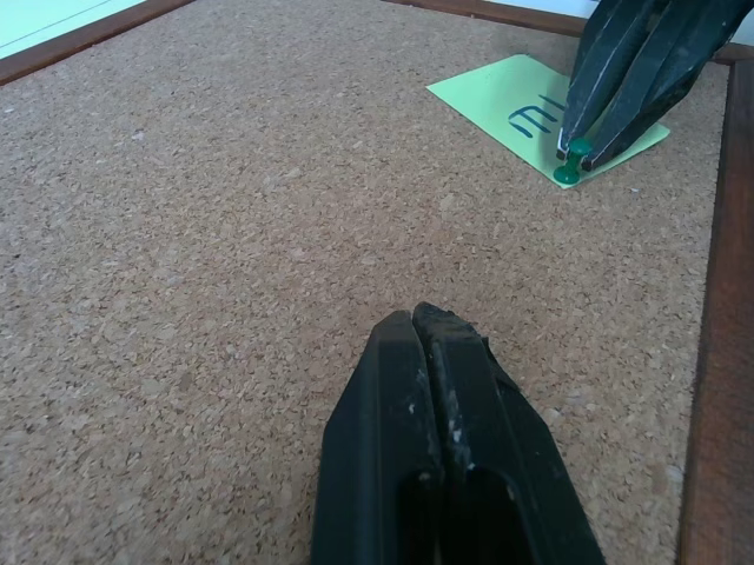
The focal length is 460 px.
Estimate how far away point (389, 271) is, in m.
0.119
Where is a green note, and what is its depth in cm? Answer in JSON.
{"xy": [511, 97], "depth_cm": 17.6}
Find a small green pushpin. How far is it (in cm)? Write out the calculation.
Position in the image: (567, 173)
Edge pixels: (563, 182), (584, 139)
Apparent size = √((584 − 563)² + (182 − 139)²) = 48 px
Real size ≈ 1.4 cm
Distance = focal length × real size ÷ apparent size = 460 × 1.4 ÷ 48 = 13.4 cm
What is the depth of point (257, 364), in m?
0.102
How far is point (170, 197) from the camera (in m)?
0.139
